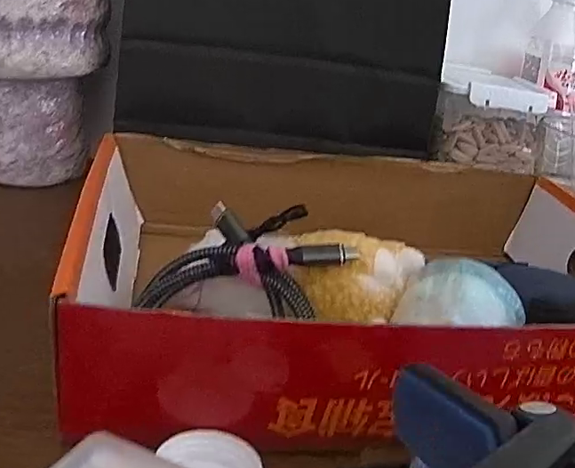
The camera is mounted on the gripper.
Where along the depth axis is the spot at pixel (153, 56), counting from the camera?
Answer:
The spot at pixel (153, 56) sits about 481 mm away.
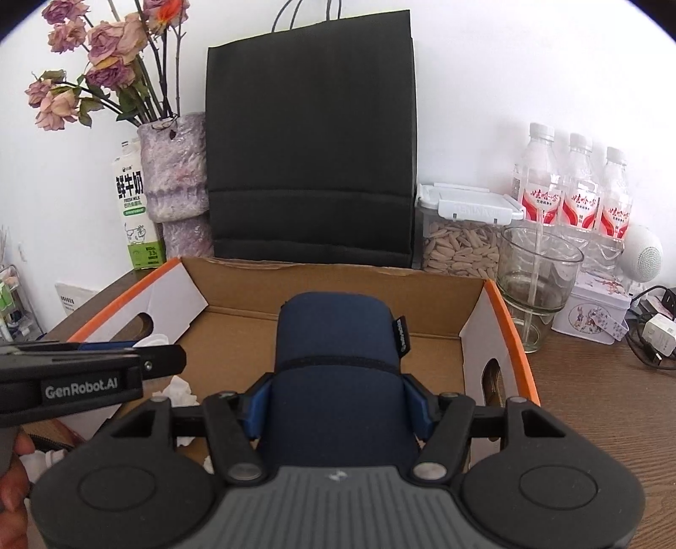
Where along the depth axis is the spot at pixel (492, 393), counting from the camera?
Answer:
The spot at pixel (492, 393) sits about 193 mm away.
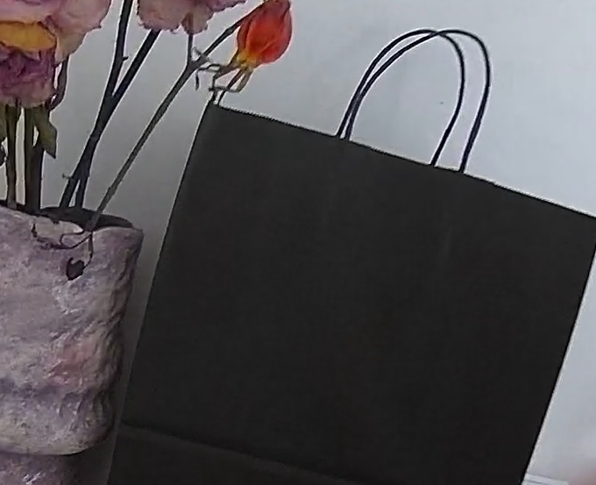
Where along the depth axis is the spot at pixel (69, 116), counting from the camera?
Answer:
The spot at pixel (69, 116) sits about 467 mm away.
